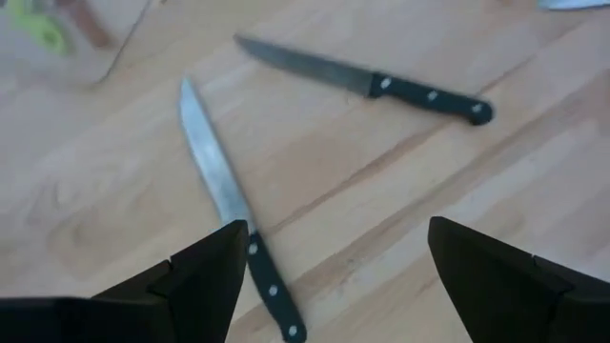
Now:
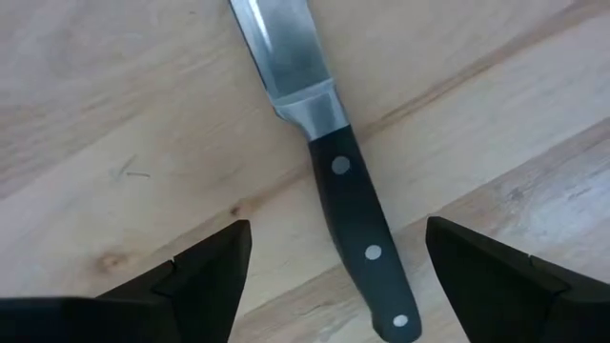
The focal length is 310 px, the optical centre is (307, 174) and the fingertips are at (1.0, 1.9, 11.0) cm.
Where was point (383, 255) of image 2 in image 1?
[278, 292]
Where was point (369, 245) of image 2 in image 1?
[270, 285]
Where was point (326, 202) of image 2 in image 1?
[249, 267]
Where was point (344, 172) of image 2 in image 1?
[254, 253]
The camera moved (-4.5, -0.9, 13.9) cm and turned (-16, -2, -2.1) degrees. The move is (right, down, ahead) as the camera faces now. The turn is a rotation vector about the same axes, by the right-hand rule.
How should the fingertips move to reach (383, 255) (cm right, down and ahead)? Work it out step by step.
In image 1: (278, 292)
Lens distortion: small
Corrected for the turn = (278, 292) rotated by (16, 2, 2.1) degrees = (288, 199)
Parallax in x = 288 - 383 = -95 px
Pixels from centre = 288 - 307 = -19 px
Depth = (focal length * move right - pixels from centre * move ahead) / parallax = (310 * (-4.5) - (-19) * 13.9) / (-95) = (-1395 - (-264.1)) / (-95) = -1130.9 / (-95) = 11.9 cm
Right of the camera = (x - centre x) * depth / focal length = (383 - 307) * 11.9 / 310 = 2.9 cm
Down from the camera = (y - centre y) * depth / focal length = (255 - 174) * 11.9 / 310 = 3.1 cm
Offset = (right, down, depth) - fingertips = (2.9, 3.1, 11.9) - (1.0, 1.9, 11.0) = (1.9, 1.2, 0.9) cm
Between the fingers? maybe
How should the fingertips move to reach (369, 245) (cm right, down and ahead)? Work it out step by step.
In image 1: (270, 285)
Lens distortion: small
Corrected for the turn = (270, 285) rotated by (16, 2, 2.1) degrees = (280, 193)
Parallax in x = 280 - 369 = -89 px
Pixels from centre = 280 - 307 = -27 px
Depth = (focal length * move right - pixels from centre * move ahead) / parallax = (310 * (-4.5) - (-27) * 13.9) / (-89) = (-1395 - (-375.3)) / (-89) = -1019.7 / (-89) = 11.5 cm
Right of the camera = (x - centre x) * depth / focal length = (369 - 307) * 11.5 / 310 = 2.3 cm
Down from the camera = (y - centre y) * depth / focal length = (245 - 174) * 11.5 / 310 = 2.6 cm
Offset = (right, down, depth) - fingertips = (2.3, 2.6, 11.5) - (1.0, 1.9, 11.0) = (1.3, 0.7, 0.5) cm
Between the fingers? yes
